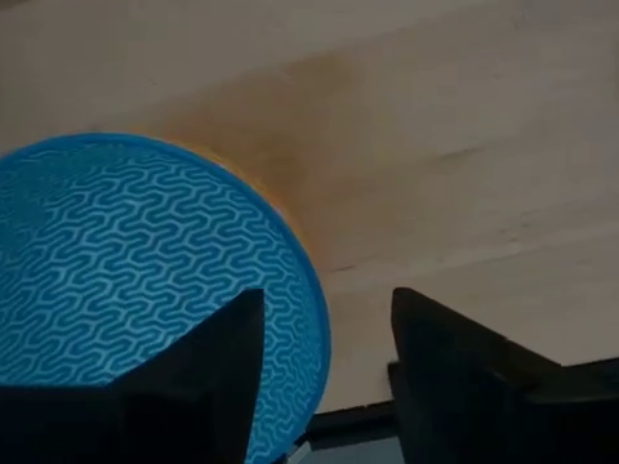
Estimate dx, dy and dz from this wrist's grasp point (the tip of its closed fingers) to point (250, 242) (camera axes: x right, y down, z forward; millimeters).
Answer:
(-25, -17, 21)

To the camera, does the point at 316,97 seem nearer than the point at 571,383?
No

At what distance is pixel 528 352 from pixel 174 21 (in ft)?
0.514

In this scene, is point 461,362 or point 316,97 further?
point 316,97

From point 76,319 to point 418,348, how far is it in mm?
121

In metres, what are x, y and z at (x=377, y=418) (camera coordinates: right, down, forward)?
(0.033, 0.091, 0.203)

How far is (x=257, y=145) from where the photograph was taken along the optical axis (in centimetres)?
16.8

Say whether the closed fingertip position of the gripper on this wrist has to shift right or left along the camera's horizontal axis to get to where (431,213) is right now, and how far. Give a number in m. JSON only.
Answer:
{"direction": "right", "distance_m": 0.044}

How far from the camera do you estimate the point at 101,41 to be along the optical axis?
0.158 metres

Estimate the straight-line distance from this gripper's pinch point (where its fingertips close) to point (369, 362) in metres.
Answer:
0.099

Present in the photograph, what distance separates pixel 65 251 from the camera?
0.450 ft

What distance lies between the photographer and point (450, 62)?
15.5 centimetres

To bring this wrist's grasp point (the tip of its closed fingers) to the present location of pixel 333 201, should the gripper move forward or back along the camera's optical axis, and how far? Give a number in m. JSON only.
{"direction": "forward", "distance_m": 0.064}

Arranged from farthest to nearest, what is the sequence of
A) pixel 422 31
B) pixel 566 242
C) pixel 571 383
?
1. pixel 566 242
2. pixel 422 31
3. pixel 571 383

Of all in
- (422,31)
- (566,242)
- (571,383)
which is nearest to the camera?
(571,383)

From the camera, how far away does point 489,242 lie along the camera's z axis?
0.577 feet

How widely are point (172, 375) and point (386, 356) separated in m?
0.151

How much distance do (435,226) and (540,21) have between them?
82 mm

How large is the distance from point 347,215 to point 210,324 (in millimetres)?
105

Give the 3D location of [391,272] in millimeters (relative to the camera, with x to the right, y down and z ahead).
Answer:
(35, 18, 183)

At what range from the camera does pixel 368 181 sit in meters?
0.170

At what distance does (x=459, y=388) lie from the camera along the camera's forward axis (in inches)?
2.82

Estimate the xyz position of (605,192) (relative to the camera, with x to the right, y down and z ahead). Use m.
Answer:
(0.116, -0.015, 0.167)

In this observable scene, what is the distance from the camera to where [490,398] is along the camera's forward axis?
0.063 metres

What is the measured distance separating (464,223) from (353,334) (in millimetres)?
69

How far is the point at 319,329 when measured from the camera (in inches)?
5.10
